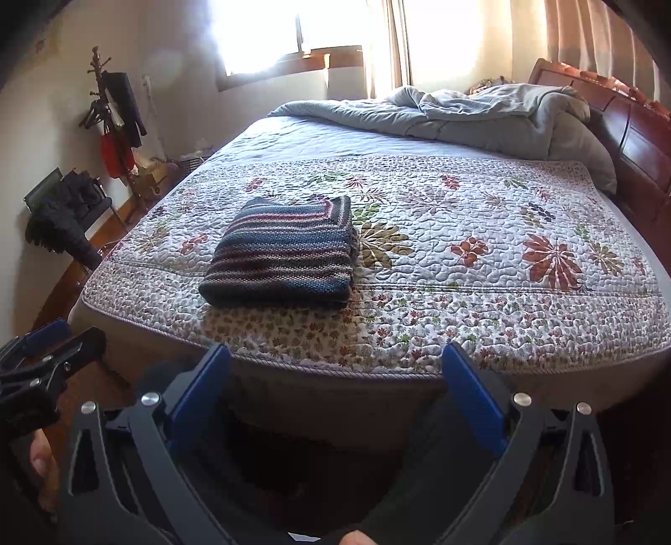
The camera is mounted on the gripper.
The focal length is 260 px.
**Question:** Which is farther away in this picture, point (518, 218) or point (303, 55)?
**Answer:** Point (303, 55)

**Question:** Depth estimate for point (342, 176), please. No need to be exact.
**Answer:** Approx. 0.70 meters

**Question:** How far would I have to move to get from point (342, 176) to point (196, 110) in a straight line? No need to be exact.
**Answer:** Approx. 2.06 meters

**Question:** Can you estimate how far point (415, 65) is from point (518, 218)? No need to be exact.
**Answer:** Approx. 1.57 meters

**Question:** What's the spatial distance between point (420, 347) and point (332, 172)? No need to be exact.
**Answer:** Approx. 0.59 meters

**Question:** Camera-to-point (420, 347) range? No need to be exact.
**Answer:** Approx. 0.31 meters

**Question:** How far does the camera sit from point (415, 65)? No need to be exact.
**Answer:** Approx. 1.29 meters

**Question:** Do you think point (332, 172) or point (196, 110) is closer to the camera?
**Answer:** Point (332, 172)

